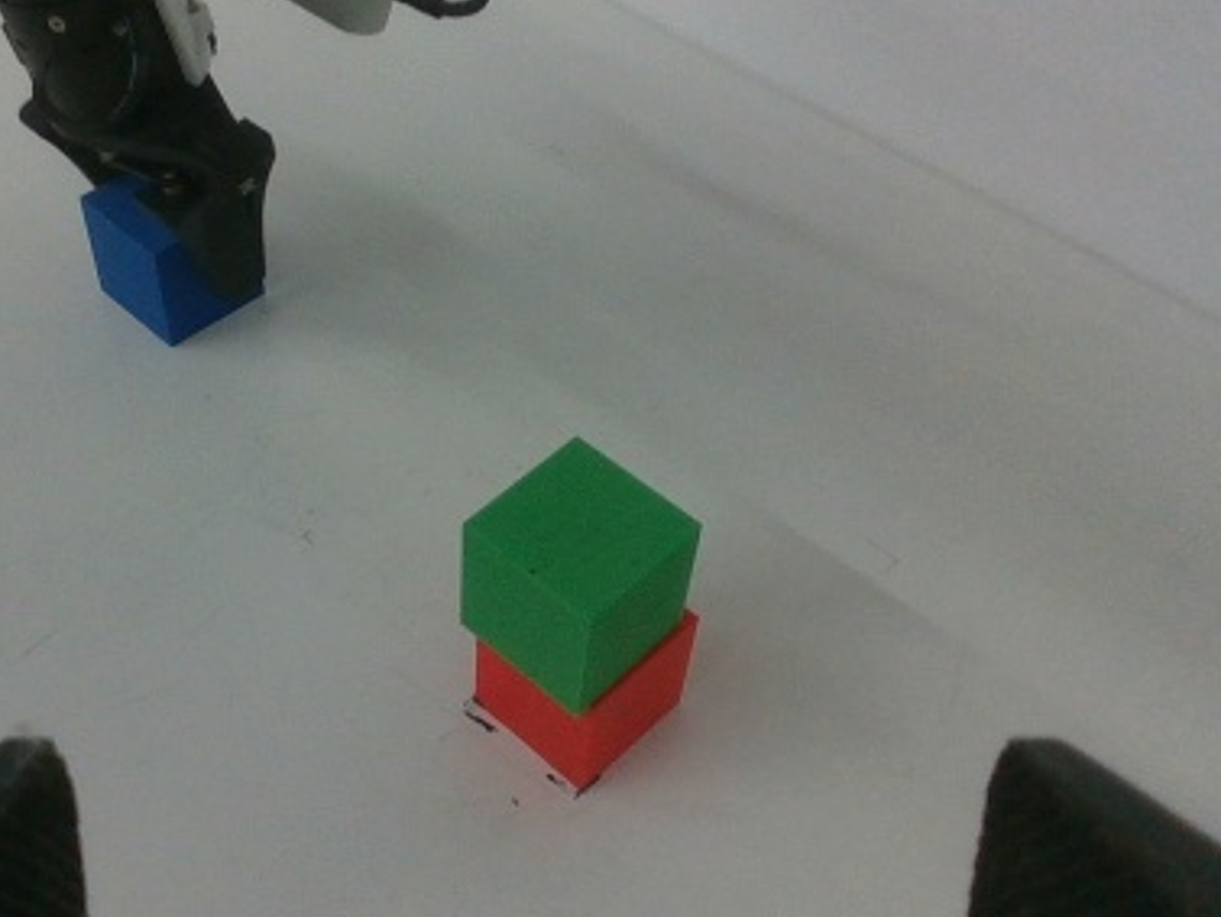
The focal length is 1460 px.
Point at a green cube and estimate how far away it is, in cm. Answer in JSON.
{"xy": [584, 542], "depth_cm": 41.7}
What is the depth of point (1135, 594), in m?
0.539
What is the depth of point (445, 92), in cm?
73.9
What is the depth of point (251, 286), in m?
0.619
